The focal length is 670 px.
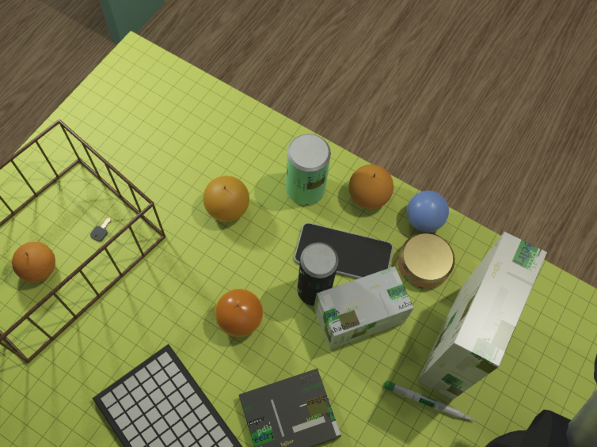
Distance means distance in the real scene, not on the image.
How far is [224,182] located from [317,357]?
1.002ft

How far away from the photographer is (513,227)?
2.015 meters

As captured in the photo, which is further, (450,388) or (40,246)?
(40,246)

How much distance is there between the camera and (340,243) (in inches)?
42.33

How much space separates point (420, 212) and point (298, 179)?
198 mm

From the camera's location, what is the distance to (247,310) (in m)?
0.965

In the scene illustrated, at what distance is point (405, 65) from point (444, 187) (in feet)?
1.543

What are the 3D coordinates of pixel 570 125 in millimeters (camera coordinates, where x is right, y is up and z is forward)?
(881, 318, 2175)

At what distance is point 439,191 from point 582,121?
0.558 metres

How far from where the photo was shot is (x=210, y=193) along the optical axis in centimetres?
104.4

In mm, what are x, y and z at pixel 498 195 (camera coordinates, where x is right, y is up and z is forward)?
(613, 87, 2059)

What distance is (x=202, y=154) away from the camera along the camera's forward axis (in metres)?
1.143

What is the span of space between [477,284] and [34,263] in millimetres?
636

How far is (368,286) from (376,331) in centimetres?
8.2

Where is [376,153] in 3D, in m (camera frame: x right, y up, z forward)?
(0.245, 0.221, 2.106)

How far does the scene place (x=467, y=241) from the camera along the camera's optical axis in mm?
1093

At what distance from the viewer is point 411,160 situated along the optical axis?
82.66 inches

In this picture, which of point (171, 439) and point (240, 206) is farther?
point (240, 206)

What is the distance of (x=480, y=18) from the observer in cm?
234.8

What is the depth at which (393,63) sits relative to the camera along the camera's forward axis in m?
2.253
